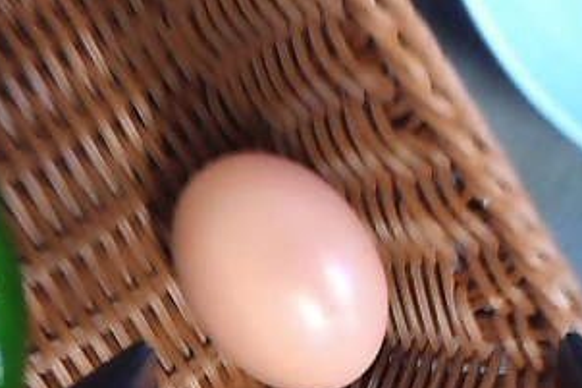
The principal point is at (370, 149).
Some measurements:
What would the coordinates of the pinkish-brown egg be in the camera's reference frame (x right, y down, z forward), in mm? -20, 26, 193
